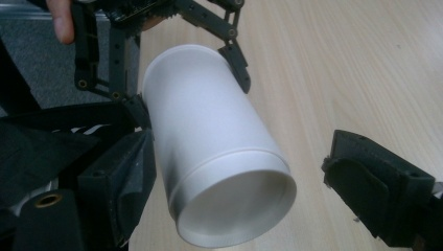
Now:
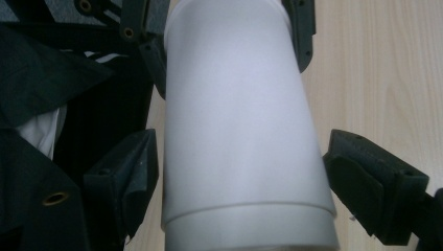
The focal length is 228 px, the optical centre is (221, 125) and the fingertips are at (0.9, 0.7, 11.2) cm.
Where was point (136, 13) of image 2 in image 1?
[119, 80]
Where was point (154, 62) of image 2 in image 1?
[137, 111]
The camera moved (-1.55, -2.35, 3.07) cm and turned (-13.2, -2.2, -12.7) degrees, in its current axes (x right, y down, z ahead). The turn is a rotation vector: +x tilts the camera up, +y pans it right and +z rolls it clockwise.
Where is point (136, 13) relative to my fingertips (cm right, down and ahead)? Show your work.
Match in image 1: (119, 80)
Lens distortion: too large to triangulate
Depth by eye ≈ 12.0 cm
Right of the camera = (x - centre x) · depth / focal length = (136 - 221) · 12.0 / 228 = -4.5 cm
Down from the camera = (y - centre y) · depth / focal length = (13 - 125) · 12.0 / 228 = -5.9 cm
Offset = (right, down, depth) - fingertips = (-4.5, -5.9, 12.0) - (0.9, 0.7, 11.2) = (-5.4, -6.6, 0.8) cm
Between the fingers? no
